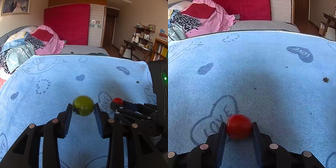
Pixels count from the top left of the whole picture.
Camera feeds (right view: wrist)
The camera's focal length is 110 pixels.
To pick up the red tomato at column 239, row 127, how wide is it across? In mm, please. Answer: 27 millimeters
Need depth of the red tomato at column 239, row 127 from the camera. In mm, please. Answer: 109 millimeters
